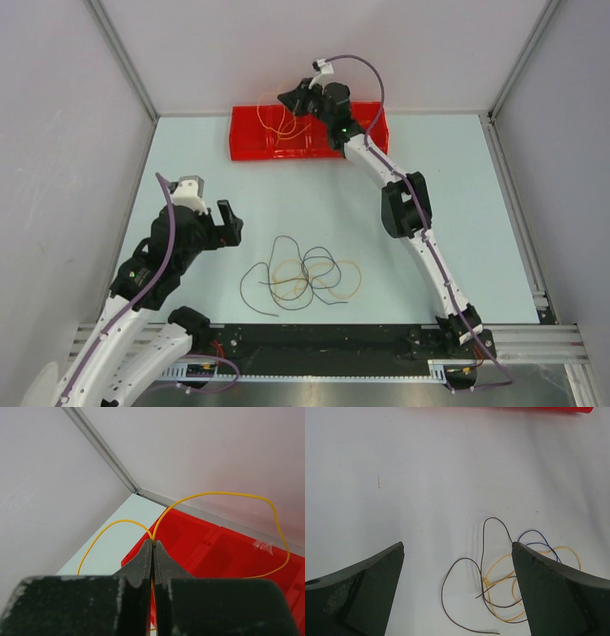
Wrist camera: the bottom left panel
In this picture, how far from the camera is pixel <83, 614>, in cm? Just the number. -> 3.0
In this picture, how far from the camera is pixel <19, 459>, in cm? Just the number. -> 47.1
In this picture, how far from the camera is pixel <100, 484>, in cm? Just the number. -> 61.4
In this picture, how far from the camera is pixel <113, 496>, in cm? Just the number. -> 65.6
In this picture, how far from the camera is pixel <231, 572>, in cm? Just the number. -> 30.4
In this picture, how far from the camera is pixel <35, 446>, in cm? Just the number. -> 48.2
